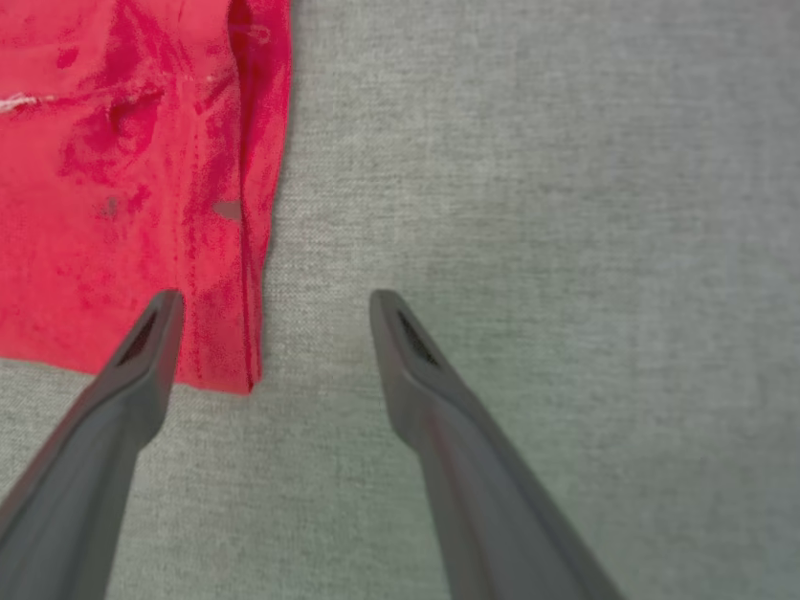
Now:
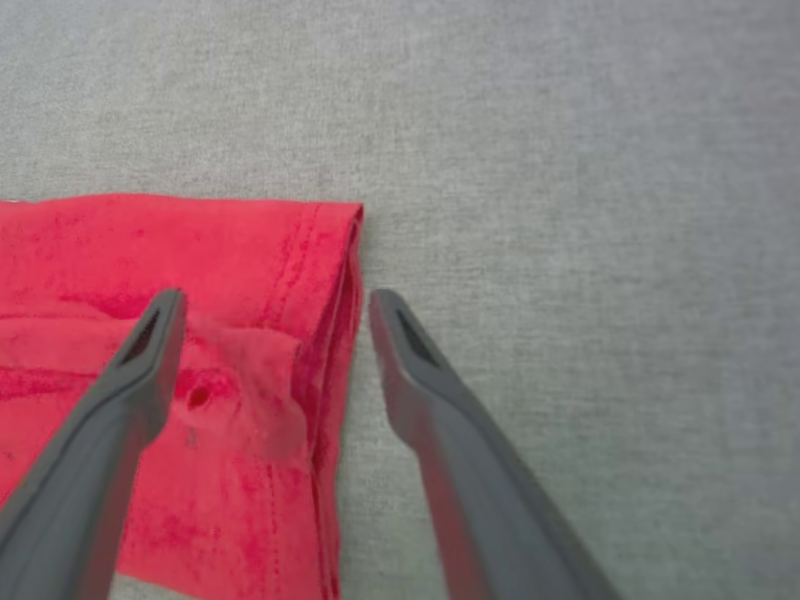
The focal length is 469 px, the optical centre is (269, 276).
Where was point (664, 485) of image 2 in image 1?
[567, 405]
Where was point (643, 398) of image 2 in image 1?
[557, 318]
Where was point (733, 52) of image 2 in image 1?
out of view
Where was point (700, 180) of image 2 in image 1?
[649, 71]
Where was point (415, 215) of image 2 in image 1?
[330, 110]
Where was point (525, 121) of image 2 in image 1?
out of view
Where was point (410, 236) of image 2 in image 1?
[322, 137]
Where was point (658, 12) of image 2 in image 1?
out of view
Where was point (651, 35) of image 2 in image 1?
out of view
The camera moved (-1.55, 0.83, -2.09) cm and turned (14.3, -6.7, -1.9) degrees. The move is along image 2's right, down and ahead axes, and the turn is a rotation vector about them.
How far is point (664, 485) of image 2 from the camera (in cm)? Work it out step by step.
Same point in image 1: (567, 405)
Lens distortion: too large to triangulate
Estimated depth: about 11.8 cm
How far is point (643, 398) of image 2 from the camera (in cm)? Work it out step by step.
Same point in image 1: (557, 318)
Lens distortion: too large to triangulate
Estimated depth: about 12.5 cm
